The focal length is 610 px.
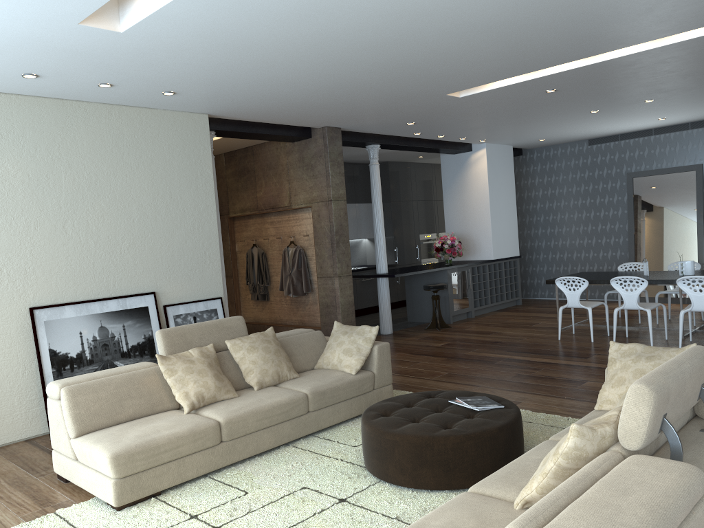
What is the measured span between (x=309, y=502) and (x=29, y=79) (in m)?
3.94

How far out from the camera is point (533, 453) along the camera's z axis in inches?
122

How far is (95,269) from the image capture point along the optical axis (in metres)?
5.75

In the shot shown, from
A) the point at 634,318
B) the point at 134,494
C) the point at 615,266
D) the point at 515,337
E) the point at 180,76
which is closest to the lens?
the point at 134,494

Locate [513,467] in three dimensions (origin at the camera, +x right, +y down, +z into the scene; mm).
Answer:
(777, 978, 2925)

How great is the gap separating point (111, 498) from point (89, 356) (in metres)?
2.26

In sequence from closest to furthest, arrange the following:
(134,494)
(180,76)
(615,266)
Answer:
(134,494) < (180,76) < (615,266)

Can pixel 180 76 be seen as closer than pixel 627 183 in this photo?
Yes

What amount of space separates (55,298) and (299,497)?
10.5 feet

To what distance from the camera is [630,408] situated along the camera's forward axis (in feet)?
7.29

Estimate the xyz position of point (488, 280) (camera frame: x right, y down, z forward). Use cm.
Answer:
(241, 30, 1076)

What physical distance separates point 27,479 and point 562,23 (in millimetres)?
5085

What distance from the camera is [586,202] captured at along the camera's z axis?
37.4 ft

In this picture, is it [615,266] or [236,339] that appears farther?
[615,266]

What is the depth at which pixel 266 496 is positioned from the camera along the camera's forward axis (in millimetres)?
3682

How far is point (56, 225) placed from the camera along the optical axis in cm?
551

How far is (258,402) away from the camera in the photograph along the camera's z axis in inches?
176

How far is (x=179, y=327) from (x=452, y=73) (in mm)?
3382

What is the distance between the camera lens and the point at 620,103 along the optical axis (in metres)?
7.91

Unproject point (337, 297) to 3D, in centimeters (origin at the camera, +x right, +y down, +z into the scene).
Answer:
(-20, 44, 807)

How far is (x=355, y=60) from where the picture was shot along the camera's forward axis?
16.6 ft

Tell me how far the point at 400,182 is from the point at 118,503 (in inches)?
384

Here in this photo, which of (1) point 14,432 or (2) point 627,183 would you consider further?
(2) point 627,183
